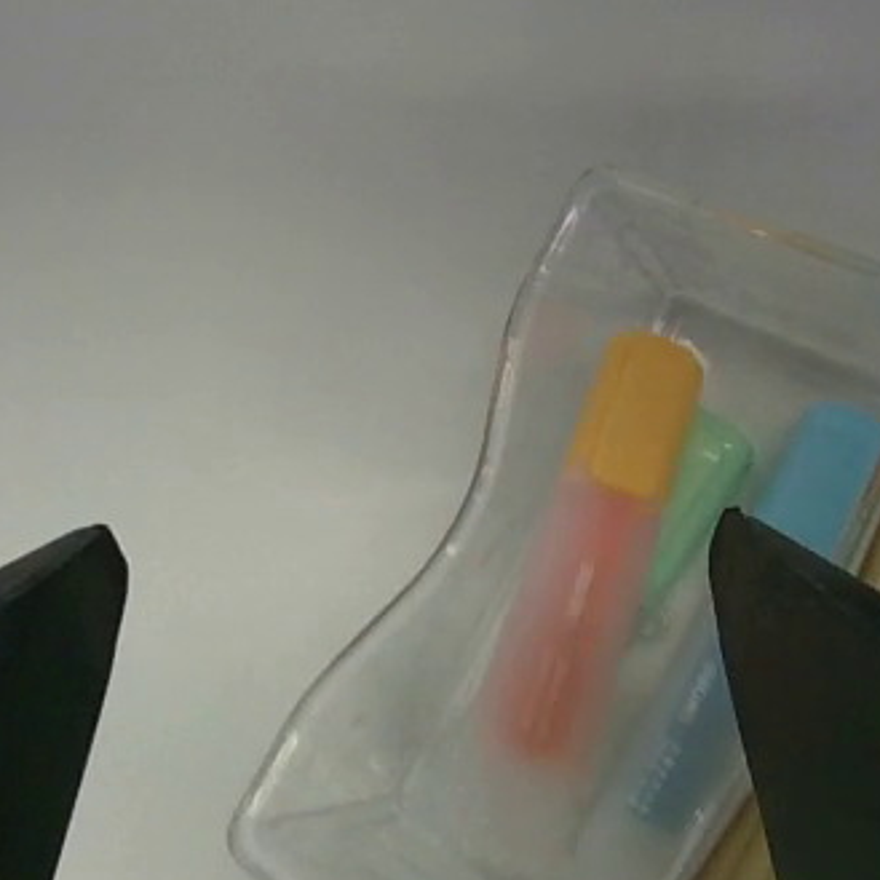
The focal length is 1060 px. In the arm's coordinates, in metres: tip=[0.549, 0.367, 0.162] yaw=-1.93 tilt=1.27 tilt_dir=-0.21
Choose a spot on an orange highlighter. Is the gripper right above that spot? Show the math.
Orange highlighter: pixel (544, 702)
Going straight down, the gripper lands at: (634, 646)
Gap right in the image ≈ -0.022 m
Gap up in the image ≈ -0.012 m
Image right, in the arm's axes = (cos(yaw), sin(yaw)) = (cos(-1.93), sin(-1.93)) = (-0.352, -0.936)
Image up, in the arm's axes = (-sin(yaw), cos(yaw)) = (0.936, -0.352)
Move = gap right · image right + gap up · image up = -0.022 · (-0.352, -0.936) + (-0.012) · (0.936, -0.352) = (-0.003, 0.025) m
Target = tip + move = (0.549, 0.367) + (-0.003, 0.025) = (0.546, 0.392) m
Length of the move = √((-0.003)² + 0.025²) = 0.025 m
Lined up (within 0.02 m)? 0.025 ≥ 0.02, so no
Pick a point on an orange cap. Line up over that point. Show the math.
Orange cap: pixel (640, 407)
Going straight down, the gripper lands at: (634, 646)
Gap right in the image ≈ 0.012 m
Gap up in the image ≈ 0.047 m
Image right, in the arm's axes = (cos(yaw), sin(yaw)) = (cos(-1.93), sin(-1.93)) = (-0.352, -0.936)
Image up, in the arm's axes = (-sin(yaw), cos(yaw)) = (0.936, -0.352)
Move = gap right · image right + gap up · image up = 0.012 · (-0.352, -0.936) + 0.047 · (0.936, -0.352) = (0.040, -0.028) m
Target = tip + move = (0.549, 0.367) + (0.040, -0.028) = (0.589, 0.339) m
Length of the move = √(0.040² + (-0.028)²) = 0.049 m
Lined up before the move (within 0.02 m)? 0.049 ≥ 0.02, so no
